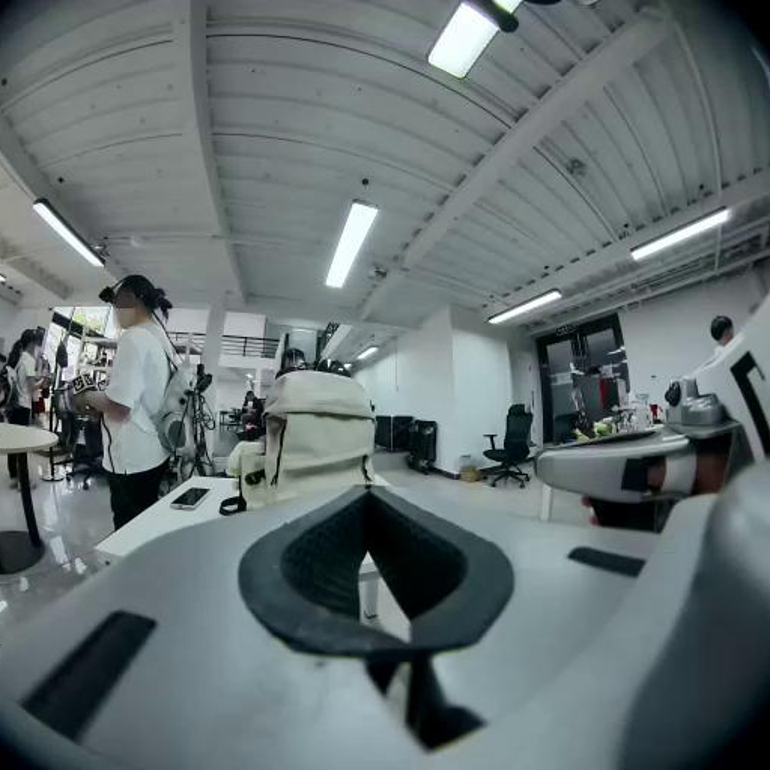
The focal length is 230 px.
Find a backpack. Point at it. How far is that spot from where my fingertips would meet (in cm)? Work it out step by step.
Where the fingertips would meet: at (379, 482), depth ≈ 11.0 cm
Backpack: at (315, 435), depth ≈ 52.4 cm
Forward = object depth − fingertip depth = 52.4 − 11.0 = 41.4 cm
Right of the fingertips ≈ -12.5 cm
Down from the fingertips ≈ 8.2 cm
Distance = √(forward² + right² + down²) = √(41.4² + (-12.5)² + 8.2²) = 44.0 cm
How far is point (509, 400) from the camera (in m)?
3.830
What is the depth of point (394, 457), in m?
3.949
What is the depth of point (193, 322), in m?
3.328
